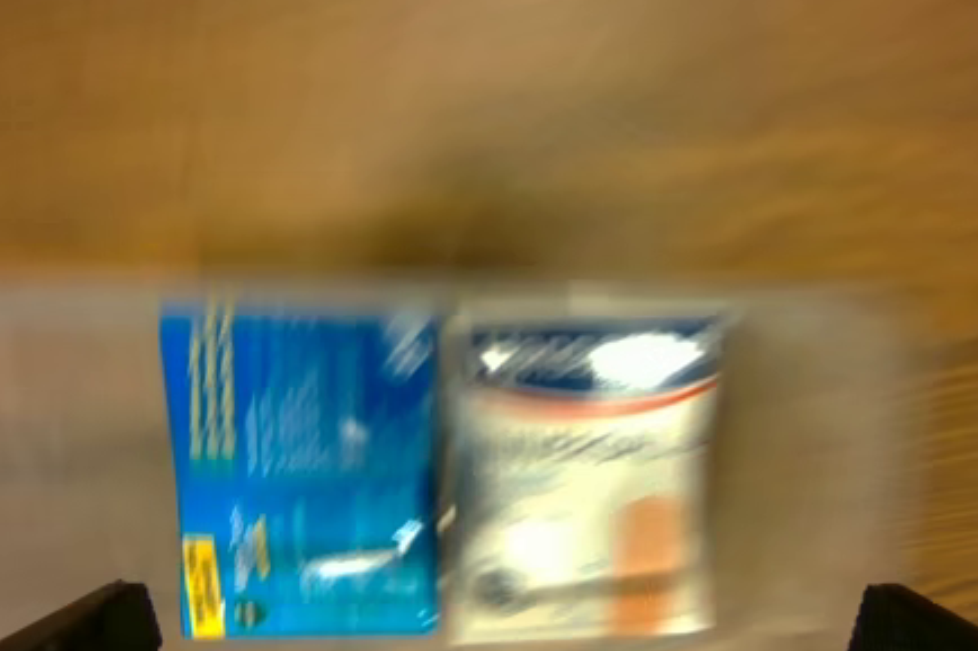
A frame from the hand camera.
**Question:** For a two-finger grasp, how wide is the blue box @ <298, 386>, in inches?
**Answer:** 3.1 inches

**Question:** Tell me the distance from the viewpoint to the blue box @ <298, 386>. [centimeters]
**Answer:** 21.9 centimeters

